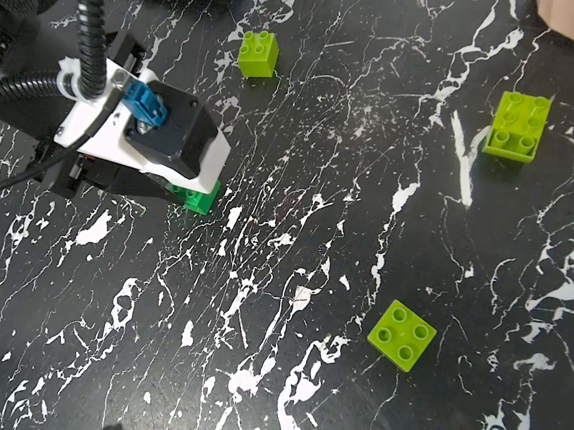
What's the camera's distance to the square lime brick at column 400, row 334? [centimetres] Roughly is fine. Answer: Roughly 22 centimetres from the viewpoint.
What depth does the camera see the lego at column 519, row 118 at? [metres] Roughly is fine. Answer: Around 0.24 metres.
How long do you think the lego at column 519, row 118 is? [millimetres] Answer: 50 millimetres, roughly.
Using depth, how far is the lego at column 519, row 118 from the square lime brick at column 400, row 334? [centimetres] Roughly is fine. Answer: approx 17 centimetres
